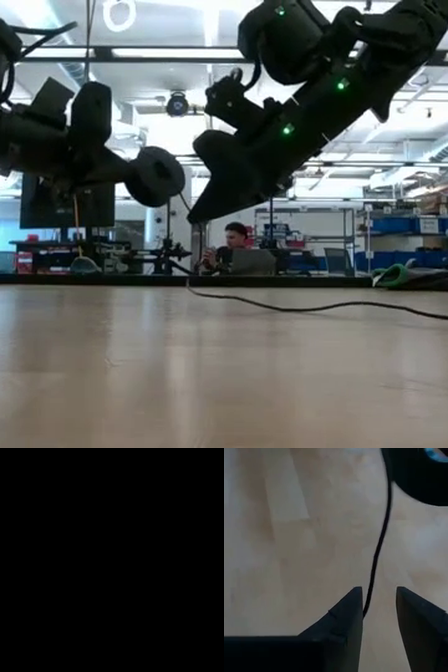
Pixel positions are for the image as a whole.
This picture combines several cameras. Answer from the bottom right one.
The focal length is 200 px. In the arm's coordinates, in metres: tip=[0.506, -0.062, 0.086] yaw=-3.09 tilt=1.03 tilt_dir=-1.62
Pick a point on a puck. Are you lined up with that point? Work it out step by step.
Puck: pixel (446, 473)
Going straight down, the gripper lands at: (356, 641)
Error right in the image ~ 0.023 m
Error up in the image ~ 0.041 m
Image right, in the arm's axes = (cos(yaw), sin(yaw)) = (cos(-3.09), sin(-3.09)) = (-0.999, -0.052)
Image up, in the arm's axes = (-sin(yaw), cos(yaw)) = (0.052, -0.999)
Move = error right * image right + error up * image up = 0.023 * (-0.999, -0.052) + 0.041 * (0.052, -0.999) = (-0.021, -0.042) m
Goal = tip + move = (0.506, -0.062) + (-0.021, -0.042) = (0.485, -0.104) m
Length of the move = sqrt((-0.021)**2 + (-0.042)**2) = 0.047 m
Lined up (within 0.02 m)? 0.047 >= 0.02, so no
